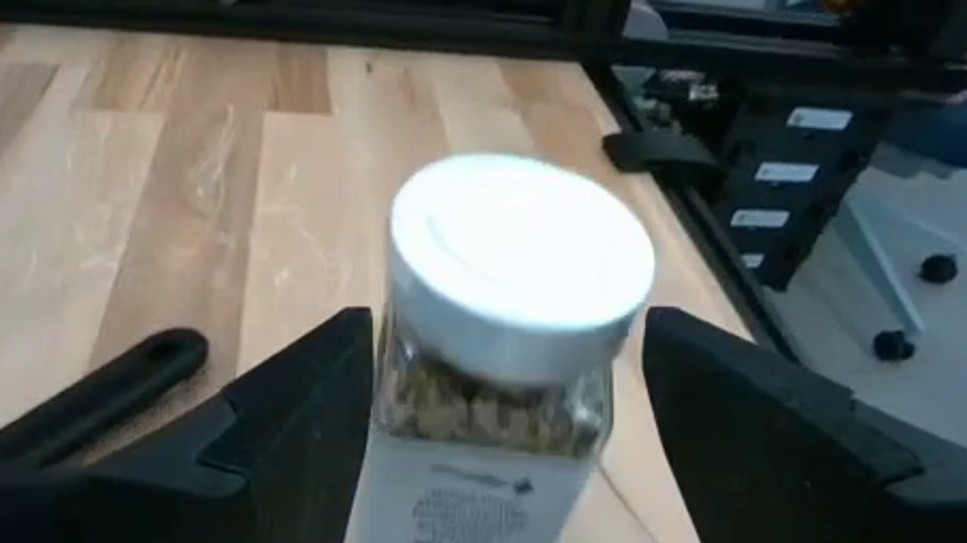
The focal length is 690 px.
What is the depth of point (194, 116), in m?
0.33
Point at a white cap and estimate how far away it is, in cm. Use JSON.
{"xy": [520, 248], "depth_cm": 9.3}
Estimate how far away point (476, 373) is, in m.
0.09
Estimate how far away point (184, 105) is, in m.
0.34
